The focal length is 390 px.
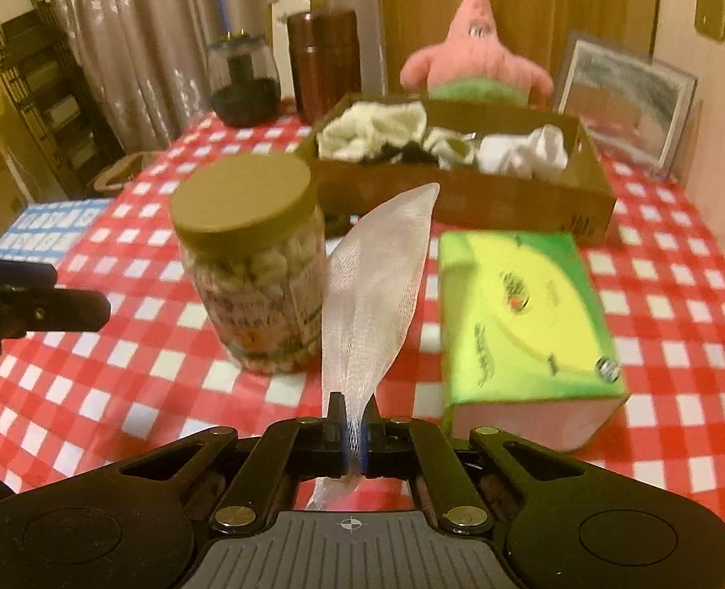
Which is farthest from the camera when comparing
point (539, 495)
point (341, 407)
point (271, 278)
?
point (271, 278)

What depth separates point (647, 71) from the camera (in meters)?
0.393

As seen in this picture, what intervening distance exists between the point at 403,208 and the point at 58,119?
2.350 m

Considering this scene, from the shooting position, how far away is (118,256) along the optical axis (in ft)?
1.345

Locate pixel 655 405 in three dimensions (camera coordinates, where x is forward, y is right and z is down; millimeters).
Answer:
(235, 227, 83)

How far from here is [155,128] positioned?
1754 mm

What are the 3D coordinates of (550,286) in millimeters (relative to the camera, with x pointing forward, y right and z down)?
(216, 111, -6)

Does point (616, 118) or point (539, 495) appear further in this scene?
point (616, 118)

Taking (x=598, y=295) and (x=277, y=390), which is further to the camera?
(x=598, y=295)

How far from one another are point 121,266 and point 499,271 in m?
0.400

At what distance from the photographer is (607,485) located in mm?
58

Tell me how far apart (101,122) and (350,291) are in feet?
8.044

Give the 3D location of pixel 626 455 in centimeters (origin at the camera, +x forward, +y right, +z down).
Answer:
(21.3, 18.5, 11.0)

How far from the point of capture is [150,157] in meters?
1.843

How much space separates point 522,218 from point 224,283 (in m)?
0.285

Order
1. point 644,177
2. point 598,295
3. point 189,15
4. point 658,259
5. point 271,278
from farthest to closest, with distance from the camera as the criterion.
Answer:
point 189,15
point 644,177
point 658,259
point 598,295
point 271,278

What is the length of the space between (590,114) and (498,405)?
0.543m

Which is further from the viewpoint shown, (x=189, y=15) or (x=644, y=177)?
(x=189, y=15)

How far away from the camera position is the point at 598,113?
1.579 ft

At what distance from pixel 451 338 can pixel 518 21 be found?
2.081 feet

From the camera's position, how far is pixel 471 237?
0.834ft

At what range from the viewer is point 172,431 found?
0.259 metres

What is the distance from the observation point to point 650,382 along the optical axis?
0.816ft
